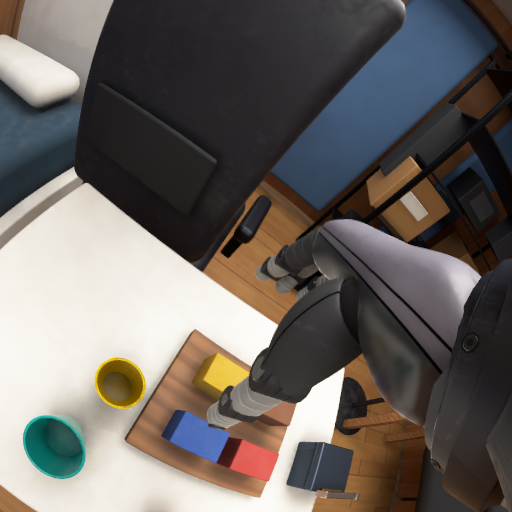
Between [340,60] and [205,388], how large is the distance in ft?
1.58

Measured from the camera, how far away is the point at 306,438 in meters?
0.37

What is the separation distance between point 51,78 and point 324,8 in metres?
0.89

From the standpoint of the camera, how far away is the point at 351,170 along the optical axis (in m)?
1.69

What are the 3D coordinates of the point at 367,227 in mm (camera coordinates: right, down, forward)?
(48, -12, 99)

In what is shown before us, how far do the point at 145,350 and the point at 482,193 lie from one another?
168.1 centimetres

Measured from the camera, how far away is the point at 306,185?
1894mm

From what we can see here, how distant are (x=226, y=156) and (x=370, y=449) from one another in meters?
2.07

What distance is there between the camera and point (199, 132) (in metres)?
0.38

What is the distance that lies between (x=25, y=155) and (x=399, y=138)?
2.02 meters

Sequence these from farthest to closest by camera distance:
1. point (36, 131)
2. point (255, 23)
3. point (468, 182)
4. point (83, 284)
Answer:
point (468, 182), point (36, 131), point (83, 284), point (255, 23)

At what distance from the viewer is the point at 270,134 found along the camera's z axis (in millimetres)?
353

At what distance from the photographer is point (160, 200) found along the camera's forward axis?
0.51 metres

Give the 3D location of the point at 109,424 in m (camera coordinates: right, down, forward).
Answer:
(-0.192, 0.221, 0.234)

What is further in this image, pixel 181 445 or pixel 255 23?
pixel 255 23

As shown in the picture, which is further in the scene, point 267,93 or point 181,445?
point 267,93

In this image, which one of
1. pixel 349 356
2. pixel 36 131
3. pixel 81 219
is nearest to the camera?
pixel 349 356

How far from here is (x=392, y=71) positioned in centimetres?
112.7

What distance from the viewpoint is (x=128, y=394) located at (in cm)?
26.6

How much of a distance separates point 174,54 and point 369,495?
95.27 inches

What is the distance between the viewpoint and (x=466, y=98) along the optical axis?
1.09m

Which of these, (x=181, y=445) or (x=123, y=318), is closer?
(x=181, y=445)

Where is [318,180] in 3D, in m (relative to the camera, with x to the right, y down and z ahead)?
(0.485, -0.586, 1.833)
